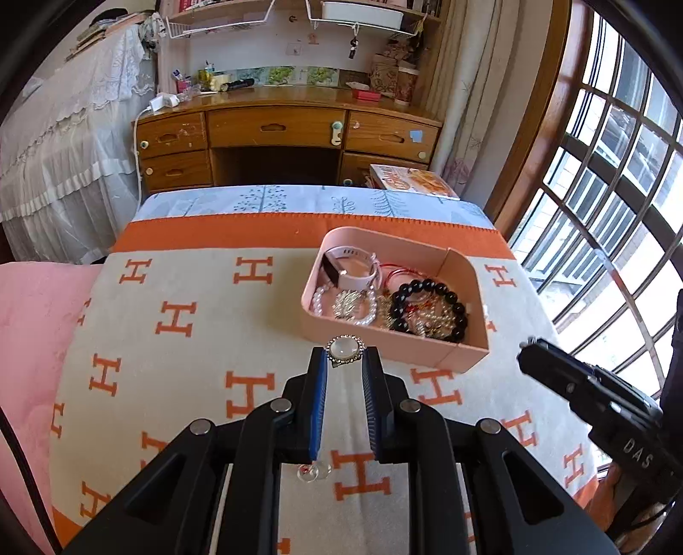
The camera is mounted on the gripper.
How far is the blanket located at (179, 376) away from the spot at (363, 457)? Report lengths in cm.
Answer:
18.2 centimeters.
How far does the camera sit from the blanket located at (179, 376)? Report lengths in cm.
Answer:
20.6 centimeters.
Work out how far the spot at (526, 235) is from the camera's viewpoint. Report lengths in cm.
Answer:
79.1 centimeters.
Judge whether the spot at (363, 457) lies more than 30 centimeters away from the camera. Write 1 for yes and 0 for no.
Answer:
0
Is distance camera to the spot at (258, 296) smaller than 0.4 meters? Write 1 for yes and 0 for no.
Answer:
1
